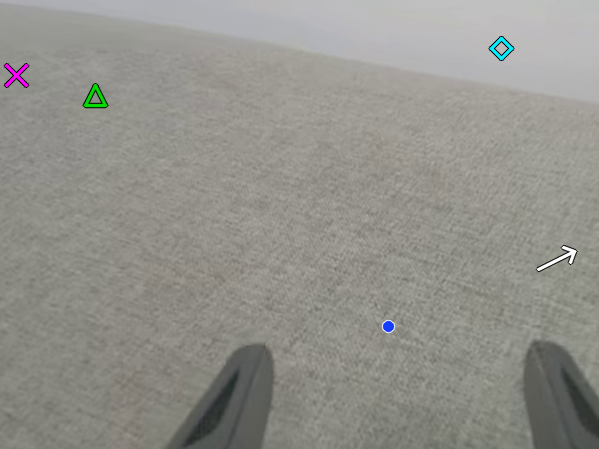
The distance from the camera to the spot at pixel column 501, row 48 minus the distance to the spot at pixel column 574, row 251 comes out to 270 mm.
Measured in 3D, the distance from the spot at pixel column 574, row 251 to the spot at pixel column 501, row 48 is 307 mm.
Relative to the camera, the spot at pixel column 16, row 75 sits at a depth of 291 mm.
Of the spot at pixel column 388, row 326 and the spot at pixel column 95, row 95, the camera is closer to the spot at pixel column 388, row 326.
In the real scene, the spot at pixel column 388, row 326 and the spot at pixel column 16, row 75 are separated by 221 mm, point to point.
